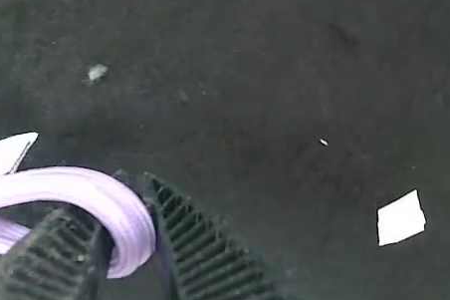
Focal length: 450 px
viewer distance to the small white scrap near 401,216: 22.0cm.
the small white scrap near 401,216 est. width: 2.3cm.
